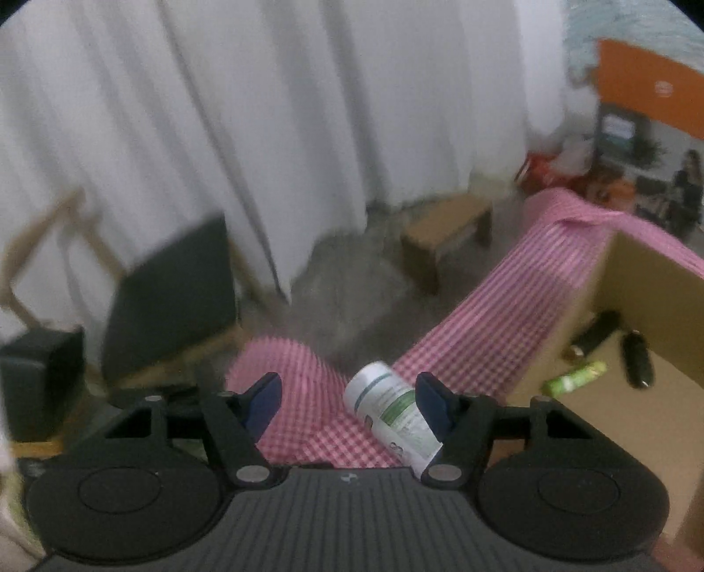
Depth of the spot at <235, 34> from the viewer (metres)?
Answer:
~0.598 m.
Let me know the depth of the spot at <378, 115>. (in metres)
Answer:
~0.956 m.
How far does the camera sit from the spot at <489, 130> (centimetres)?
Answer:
~113.8 cm.
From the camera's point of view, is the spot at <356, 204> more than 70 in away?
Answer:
No.
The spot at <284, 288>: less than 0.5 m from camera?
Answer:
No.
